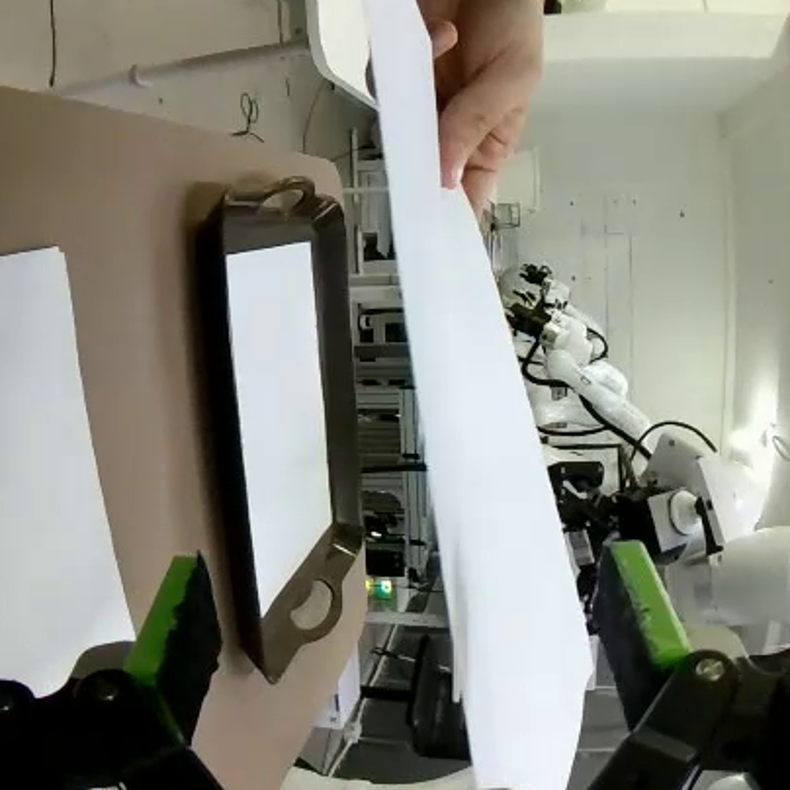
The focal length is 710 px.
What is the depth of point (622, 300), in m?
4.824
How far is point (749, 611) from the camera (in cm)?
59.5
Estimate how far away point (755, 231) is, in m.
4.134
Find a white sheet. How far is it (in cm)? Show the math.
Position in the image: (266, 280)
Edge pixels: (267, 249), (292, 573)
Size in pixels = √((292 − 267)² + (573 − 249)²) = 325 px
Real size ≈ 29.0 cm
Depth = focal length × real size ÷ size in pixels = 710 × 29.0 ÷ 325 = 63.4 cm
